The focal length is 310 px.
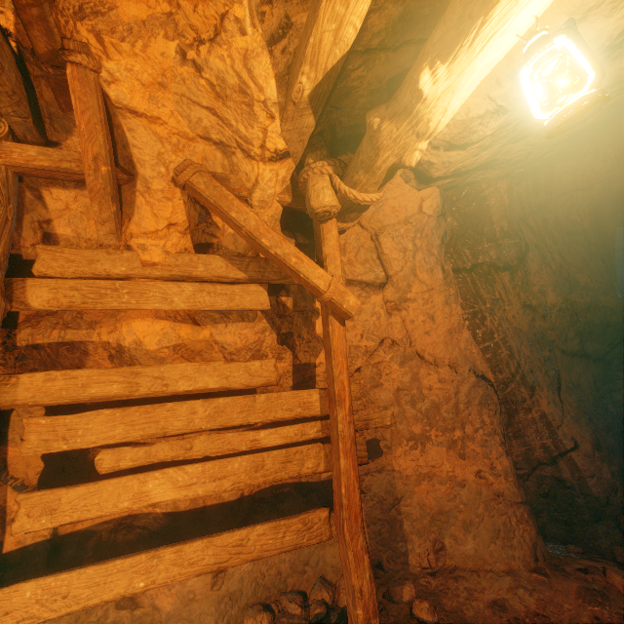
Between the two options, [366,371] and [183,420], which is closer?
[183,420]

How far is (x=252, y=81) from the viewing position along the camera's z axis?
225cm

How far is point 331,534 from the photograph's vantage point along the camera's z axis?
2.69 m

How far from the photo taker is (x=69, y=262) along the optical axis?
248 centimetres

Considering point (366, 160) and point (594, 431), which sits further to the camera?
point (594, 431)

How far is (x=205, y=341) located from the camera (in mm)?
3018

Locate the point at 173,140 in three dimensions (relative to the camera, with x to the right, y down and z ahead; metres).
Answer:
(-1.10, -1.36, 2.48)

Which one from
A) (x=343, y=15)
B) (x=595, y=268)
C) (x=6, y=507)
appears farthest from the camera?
(x=595, y=268)

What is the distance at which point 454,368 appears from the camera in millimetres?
3914

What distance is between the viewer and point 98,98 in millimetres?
2102

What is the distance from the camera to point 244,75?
7.35 ft

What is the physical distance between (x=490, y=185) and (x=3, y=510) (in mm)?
6005

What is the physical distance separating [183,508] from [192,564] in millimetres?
632

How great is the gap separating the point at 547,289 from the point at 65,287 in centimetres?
593

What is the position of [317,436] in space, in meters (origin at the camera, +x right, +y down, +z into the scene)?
(0.05, 1.14, 2.87)

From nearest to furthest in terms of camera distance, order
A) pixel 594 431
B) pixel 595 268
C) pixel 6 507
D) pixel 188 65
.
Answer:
1. pixel 188 65
2. pixel 6 507
3. pixel 594 431
4. pixel 595 268

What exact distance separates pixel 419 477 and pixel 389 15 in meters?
4.15

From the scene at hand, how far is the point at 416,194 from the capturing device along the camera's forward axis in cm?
373

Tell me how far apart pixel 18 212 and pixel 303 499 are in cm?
373

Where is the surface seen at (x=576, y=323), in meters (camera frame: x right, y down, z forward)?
(4.20, 0.18, 4.95)

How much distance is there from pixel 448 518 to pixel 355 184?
11.6 feet

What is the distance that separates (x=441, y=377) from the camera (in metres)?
3.86

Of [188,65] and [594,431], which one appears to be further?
[594,431]
